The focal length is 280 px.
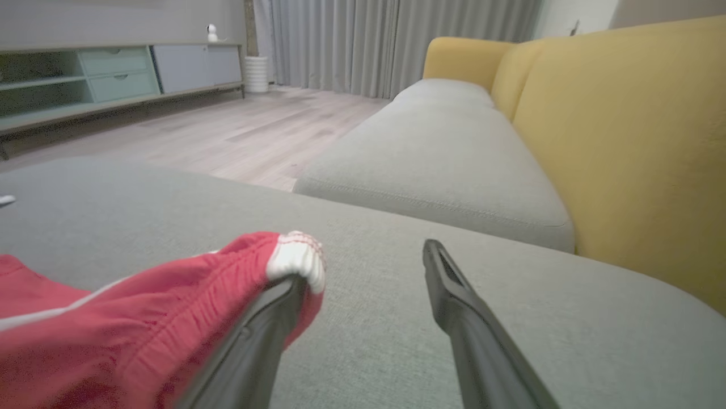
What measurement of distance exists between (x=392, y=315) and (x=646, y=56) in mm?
641

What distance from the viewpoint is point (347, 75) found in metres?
3.45

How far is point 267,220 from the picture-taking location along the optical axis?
0.33m

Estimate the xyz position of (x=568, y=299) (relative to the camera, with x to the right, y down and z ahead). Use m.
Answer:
(0.198, 0.070, 0.266)

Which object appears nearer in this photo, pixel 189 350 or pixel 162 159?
pixel 189 350

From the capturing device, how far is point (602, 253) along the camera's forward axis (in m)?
0.46

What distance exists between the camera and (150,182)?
403mm

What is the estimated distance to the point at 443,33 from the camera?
295.6 centimetres

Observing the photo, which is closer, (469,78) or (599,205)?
(599,205)

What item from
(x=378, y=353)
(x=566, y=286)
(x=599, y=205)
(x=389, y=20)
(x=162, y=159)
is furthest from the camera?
(x=389, y=20)

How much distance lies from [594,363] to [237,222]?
35.7 cm

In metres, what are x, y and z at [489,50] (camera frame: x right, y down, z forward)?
(1.001, -1.403, 2.188)

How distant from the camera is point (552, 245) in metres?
0.48

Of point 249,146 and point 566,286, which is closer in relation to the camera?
point 566,286

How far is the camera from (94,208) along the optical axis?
32.5 cm

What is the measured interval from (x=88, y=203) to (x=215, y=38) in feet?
9.41

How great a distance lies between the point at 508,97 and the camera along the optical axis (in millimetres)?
1472

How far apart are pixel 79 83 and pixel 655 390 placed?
99.14 inches

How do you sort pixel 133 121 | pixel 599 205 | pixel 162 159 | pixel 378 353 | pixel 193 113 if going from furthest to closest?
pixel 193 113 → pixel 133 121 → pixel 162 159 → pixel 599 205 → pixel 378 353

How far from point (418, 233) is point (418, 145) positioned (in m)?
0.37

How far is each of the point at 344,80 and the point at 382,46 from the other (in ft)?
1.96

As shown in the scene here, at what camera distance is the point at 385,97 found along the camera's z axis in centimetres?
344.6

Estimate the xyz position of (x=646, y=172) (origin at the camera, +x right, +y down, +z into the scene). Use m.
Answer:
(0.422, -0.081, 0.399)
